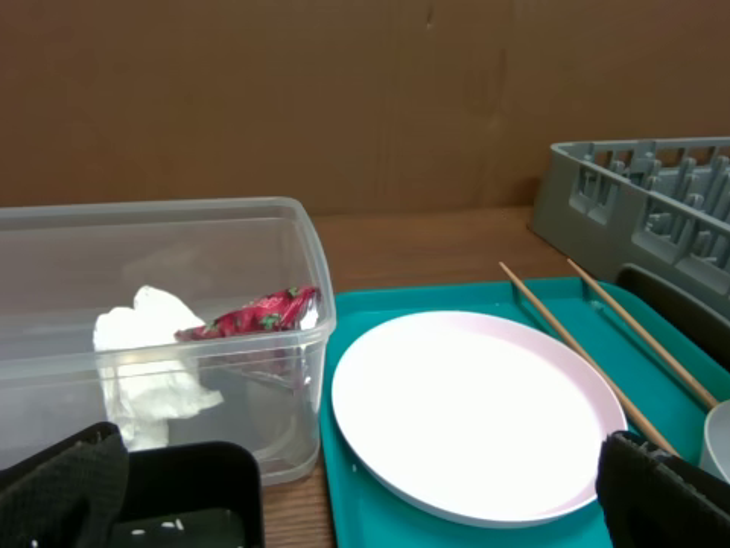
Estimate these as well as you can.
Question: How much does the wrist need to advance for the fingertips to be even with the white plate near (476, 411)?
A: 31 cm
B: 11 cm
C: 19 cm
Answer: C

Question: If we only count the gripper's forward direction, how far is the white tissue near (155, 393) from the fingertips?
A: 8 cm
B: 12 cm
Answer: B

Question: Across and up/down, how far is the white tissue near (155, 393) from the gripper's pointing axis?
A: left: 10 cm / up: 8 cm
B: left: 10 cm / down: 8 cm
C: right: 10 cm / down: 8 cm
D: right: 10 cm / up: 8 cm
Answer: B

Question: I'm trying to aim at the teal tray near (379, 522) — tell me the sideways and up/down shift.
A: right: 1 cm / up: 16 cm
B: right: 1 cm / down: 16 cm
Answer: B

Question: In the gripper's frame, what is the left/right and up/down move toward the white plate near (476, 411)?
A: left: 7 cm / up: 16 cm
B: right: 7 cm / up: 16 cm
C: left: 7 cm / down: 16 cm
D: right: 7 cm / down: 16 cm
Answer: D

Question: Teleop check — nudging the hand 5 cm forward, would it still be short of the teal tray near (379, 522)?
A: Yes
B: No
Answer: A

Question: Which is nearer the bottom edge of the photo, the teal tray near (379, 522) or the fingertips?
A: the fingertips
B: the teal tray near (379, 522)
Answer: B

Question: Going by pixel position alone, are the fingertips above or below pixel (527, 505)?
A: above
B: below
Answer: A

